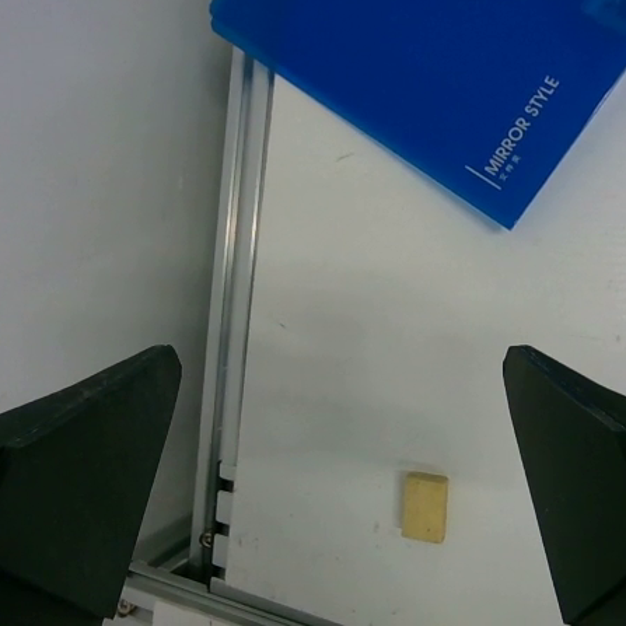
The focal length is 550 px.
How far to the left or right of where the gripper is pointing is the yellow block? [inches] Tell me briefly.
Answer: Looks like 1.5 in to the right.
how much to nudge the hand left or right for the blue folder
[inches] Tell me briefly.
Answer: Looks like 2.4 in to the right.
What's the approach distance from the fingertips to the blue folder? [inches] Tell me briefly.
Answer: About 7.4 in, forward only.
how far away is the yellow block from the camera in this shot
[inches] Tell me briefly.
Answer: 11.2 in or so.
